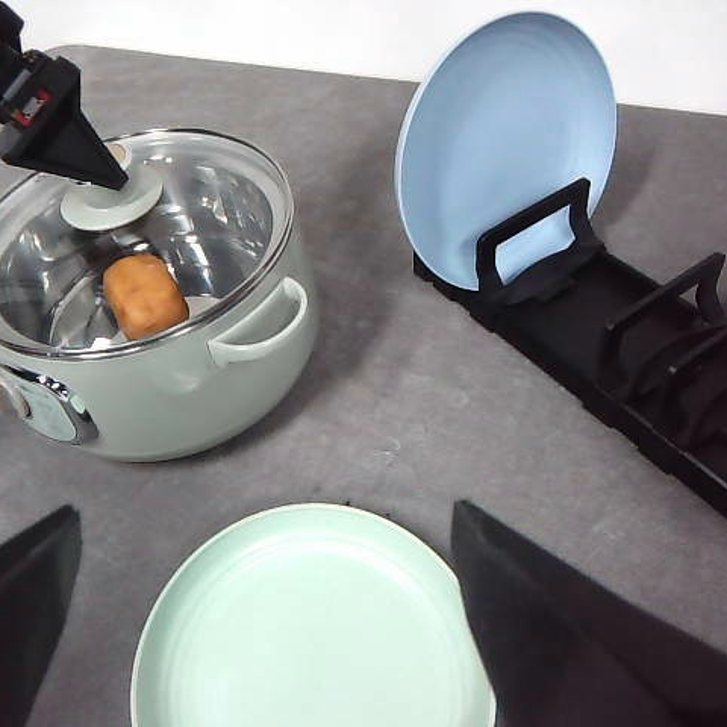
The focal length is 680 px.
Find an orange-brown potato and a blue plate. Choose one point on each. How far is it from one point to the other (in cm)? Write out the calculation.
Orange-brown potato: pixel (147, 302), depth: about 48.9 cm
Blue plate: pixel (511, 120), depth: about 52.3 cm
Offset in the image plane: about 30.5 cm
Depth offset = 52.3 - 48.9 = 3.4 cm
Distance = sqrt(offset in the image plane^2 + depth offset^2) = sqrt(30.5^2 + 3.4^2) = 30.7 cm
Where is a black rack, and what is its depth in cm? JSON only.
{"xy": [648, 356], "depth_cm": 46.9}
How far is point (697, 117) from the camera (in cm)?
66.1
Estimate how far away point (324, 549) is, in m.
0.436
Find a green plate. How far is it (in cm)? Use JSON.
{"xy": [315, 614], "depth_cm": 41.3}
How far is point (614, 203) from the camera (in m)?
0.605
